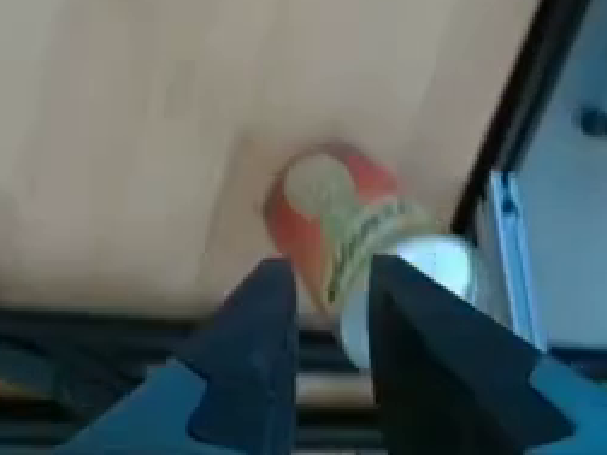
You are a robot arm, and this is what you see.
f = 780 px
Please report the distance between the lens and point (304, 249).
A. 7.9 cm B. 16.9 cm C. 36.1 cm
C
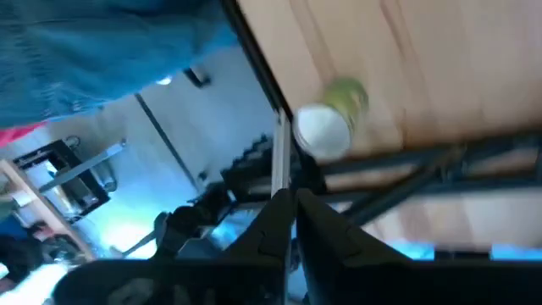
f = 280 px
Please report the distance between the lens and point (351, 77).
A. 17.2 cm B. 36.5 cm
B
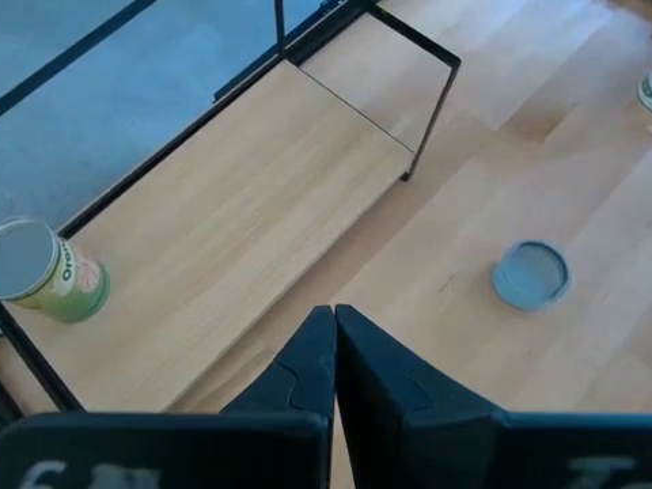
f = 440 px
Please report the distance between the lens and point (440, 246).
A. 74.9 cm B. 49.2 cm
B
